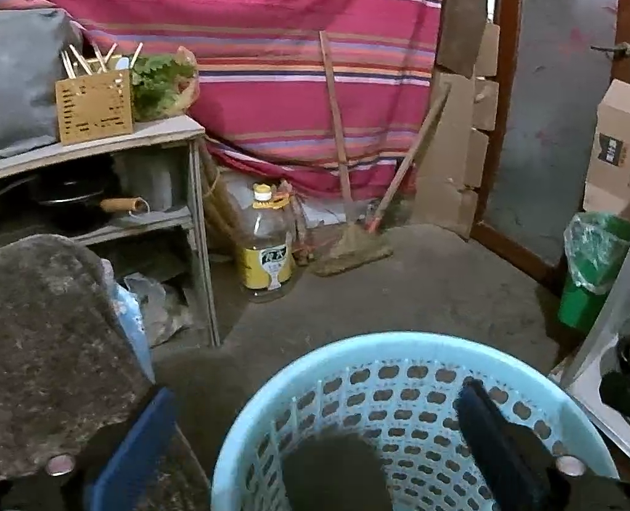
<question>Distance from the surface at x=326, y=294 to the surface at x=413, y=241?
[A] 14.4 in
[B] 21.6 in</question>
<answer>[B] 21.6 in</answer>
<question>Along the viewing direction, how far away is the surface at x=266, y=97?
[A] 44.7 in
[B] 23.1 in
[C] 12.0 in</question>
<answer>[A] 44.7 in</answer>
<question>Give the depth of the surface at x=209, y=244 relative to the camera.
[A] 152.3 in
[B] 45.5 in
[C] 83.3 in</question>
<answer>[B] 45.5 in</answer>
